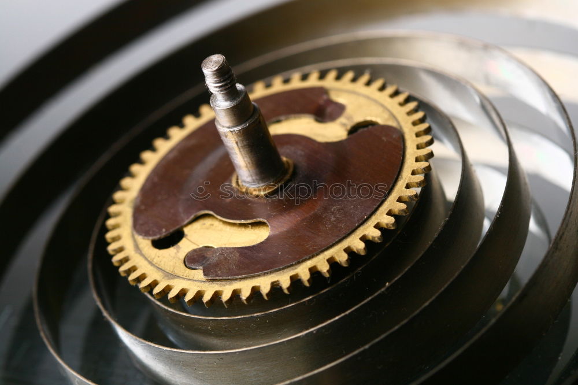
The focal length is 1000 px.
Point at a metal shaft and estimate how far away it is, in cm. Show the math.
Pixel: (241, 126)
Endpoints: (209, 56), (268, 184)
Size in pixels = √((268 − 209)² + (184 − 56)²) = 141 px
Physical size ≈ 1.4 cm
Depth = focal length × physical size / size in pixels = 1000 × 1.4 / 141 = 9.9 cm
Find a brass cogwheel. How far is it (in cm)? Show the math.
Pixel: (354, 116)
Endpoints: (120, 273), (423, 114)
Size in pixels = √((423 − 120)² + (273 − 114)²) = 342 px
Physical size ≈ 3.5 cm
Depth = focal length × physical size / size in pixels = 1000 × 3.5 / 342 = 10.2 cm
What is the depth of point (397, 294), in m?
0.09
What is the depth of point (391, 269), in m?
0.10
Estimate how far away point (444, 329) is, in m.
0.09
